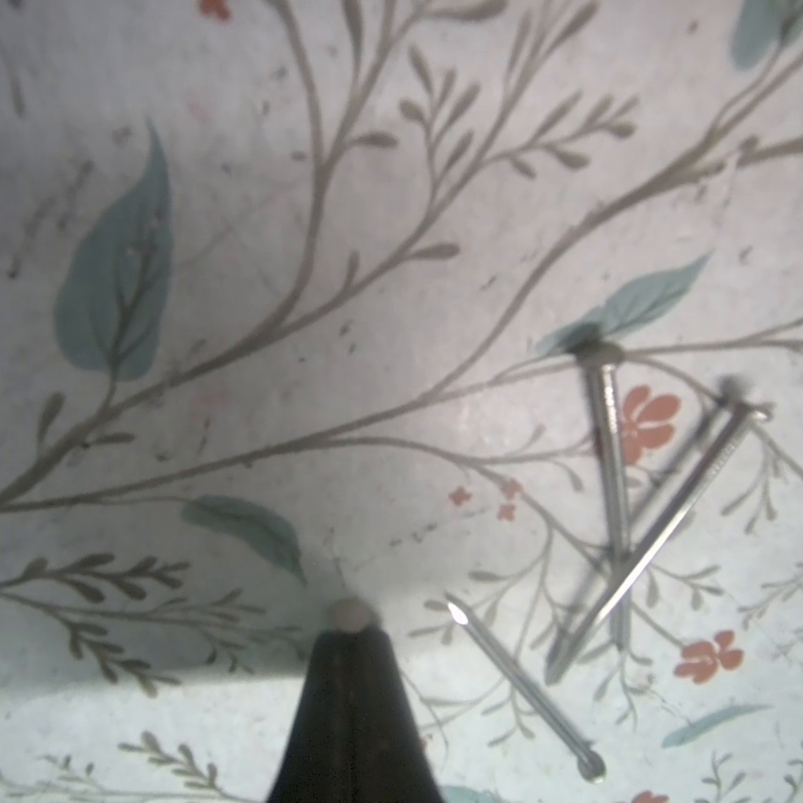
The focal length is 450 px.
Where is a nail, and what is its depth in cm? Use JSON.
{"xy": [567, 648], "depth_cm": 10.1}
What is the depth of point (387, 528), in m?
0.084
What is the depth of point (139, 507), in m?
0.076
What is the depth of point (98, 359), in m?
0.066
